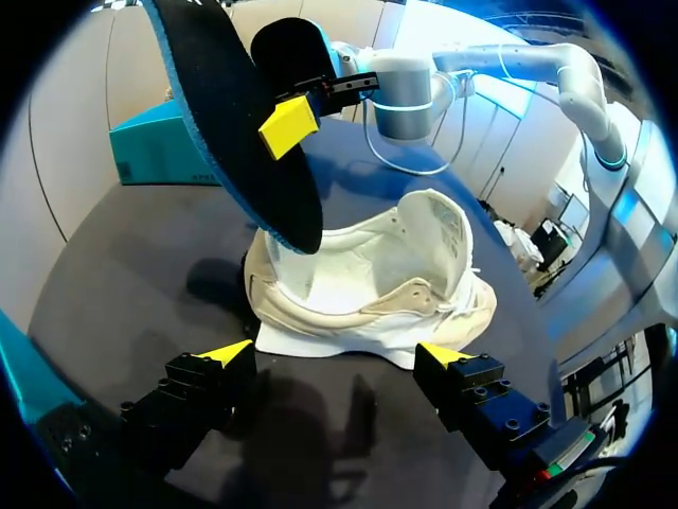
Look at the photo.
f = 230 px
the surface at column 221, row 105 depth from viewpoint	0.067m
est. distance the surface at column 512, row 145 to the surface at column 498, row 298	2.365m
camera range to the surface at column 498, row 298	0.310m
less depth (the surface at column 322, row 74 vs the surface at column 173, row 200)	the surface at column 322, row 74
the surface at column 155, row 194 depth value	0.311m
depth of the surface at column 513, row 248	1.817m
the surface at column 512, row 145 distance from viewpoint	1.569m
